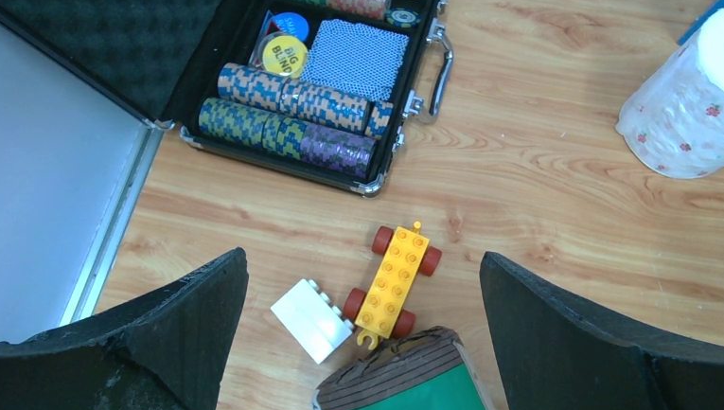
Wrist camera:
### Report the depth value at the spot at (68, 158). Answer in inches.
Maybe 15.9 inches.

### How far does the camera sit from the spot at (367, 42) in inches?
17.5 inches.

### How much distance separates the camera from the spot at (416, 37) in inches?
Around 16.8 inches.

